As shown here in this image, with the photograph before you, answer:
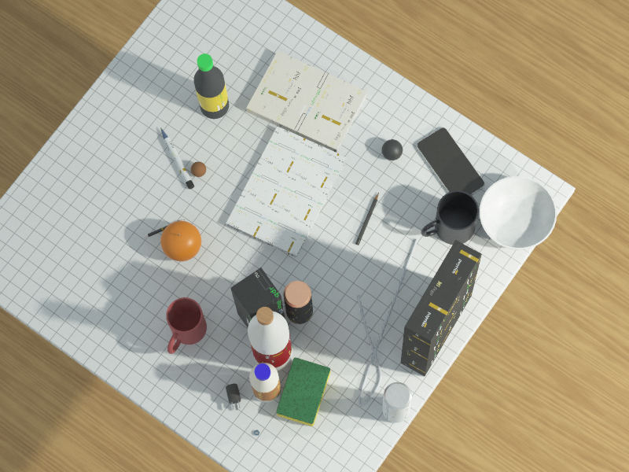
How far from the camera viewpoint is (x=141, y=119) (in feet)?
11.206

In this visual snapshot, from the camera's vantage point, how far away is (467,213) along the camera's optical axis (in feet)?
10.938

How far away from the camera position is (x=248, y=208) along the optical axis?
3.336m

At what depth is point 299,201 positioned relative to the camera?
3338mm

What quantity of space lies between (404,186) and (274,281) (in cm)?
32.6

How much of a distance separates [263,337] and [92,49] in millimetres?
1606

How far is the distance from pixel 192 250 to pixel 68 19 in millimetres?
1383

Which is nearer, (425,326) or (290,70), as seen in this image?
(425,326)

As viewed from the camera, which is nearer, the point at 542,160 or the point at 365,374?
the point at 365,374

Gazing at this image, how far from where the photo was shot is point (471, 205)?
3.282 meters

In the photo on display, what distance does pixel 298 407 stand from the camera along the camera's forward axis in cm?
319.7

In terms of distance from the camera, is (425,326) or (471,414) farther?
(471,414)

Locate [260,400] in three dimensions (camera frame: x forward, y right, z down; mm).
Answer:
(3232, -105, 320)

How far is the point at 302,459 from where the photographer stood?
10.498ft

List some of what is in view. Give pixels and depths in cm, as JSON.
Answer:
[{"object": "bottle", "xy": [211, 88], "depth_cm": 327.0}, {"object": "mug", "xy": [454, 218], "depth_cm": 333.2}]

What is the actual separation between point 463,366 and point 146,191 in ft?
3.683

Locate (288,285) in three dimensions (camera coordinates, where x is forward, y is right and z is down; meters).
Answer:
(3.167, -0.050, 0.093)

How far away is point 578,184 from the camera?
426.8 cm
